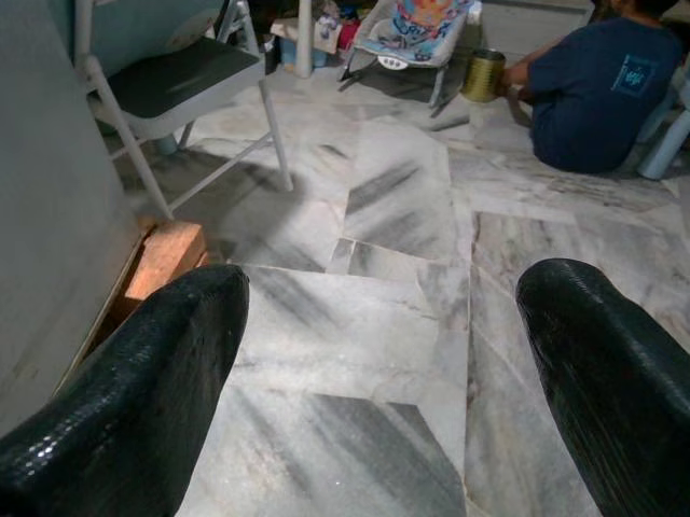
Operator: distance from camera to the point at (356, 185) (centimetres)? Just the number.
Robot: 135.3
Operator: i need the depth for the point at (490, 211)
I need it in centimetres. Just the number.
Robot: 132.3
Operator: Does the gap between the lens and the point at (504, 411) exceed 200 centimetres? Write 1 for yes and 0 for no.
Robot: 0
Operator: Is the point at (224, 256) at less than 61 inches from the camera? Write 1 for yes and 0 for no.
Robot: 1
